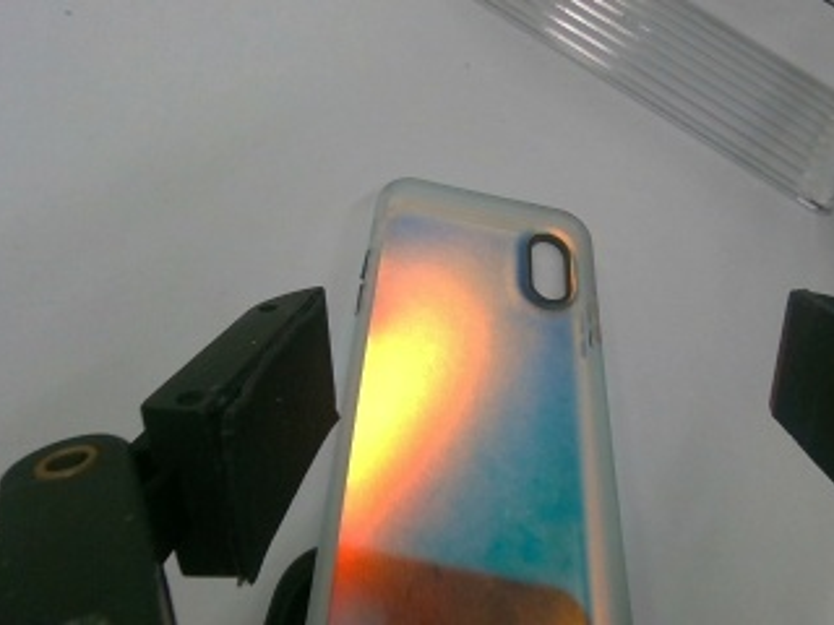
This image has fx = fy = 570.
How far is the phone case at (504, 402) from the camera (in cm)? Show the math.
Actual size ≈ 7.9 cm
Edge pixels: (347, 402), (605, 402)
Size in the image = 605 - 347 = 258 px
Depth = focal length · actual size / size in the image = 570 · 7.9 / 258 = 17.5 cm
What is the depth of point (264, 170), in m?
0.19
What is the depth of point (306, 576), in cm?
13.7
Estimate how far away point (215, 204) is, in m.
0.18
